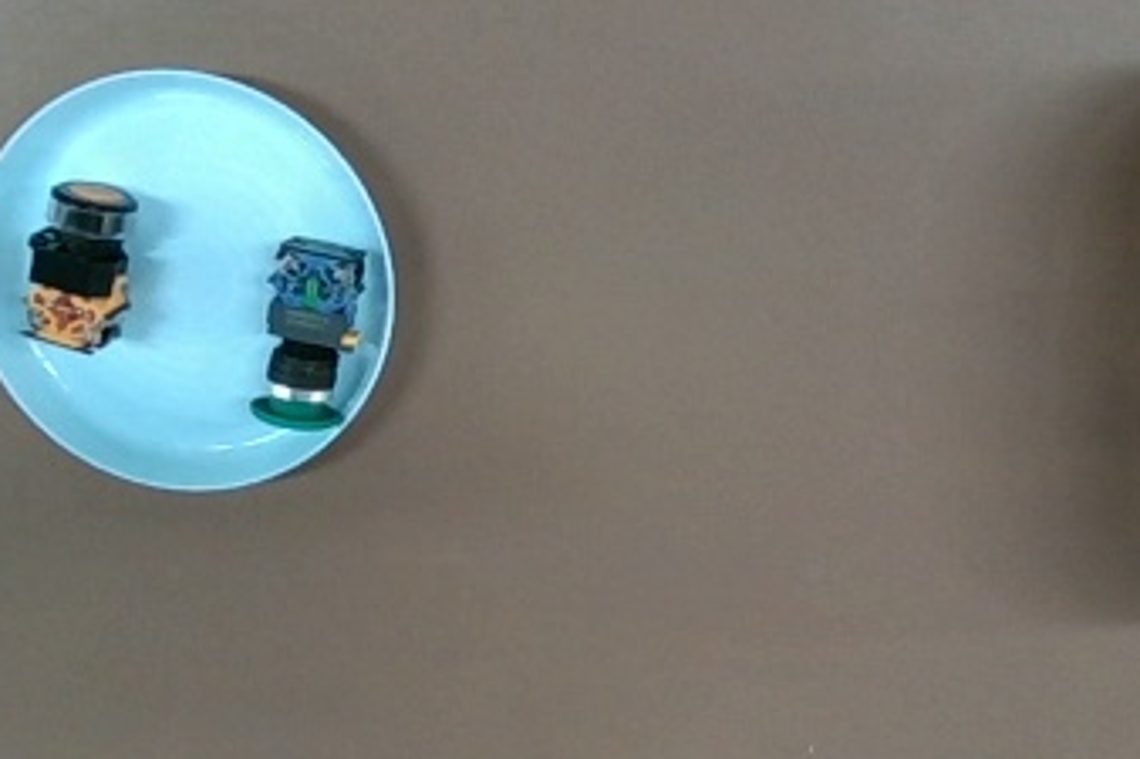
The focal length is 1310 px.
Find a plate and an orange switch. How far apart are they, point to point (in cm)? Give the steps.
Plate: at (187, 446), depth ≈ 59.3 cm
Orange switch: at (79, 271), depth ≈ 54.7 cm
Gap in the image plane ≈ 8.4 cm
Depth gap = 59.3 − 54.7 = 4.6 cm
Straight-line distance = √(gap in the image plane² + depth gap²) = √(8.4² + 4.6²) = 9.6 cm
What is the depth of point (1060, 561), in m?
0.603
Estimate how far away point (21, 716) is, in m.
0.632
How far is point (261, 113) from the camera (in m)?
0.554
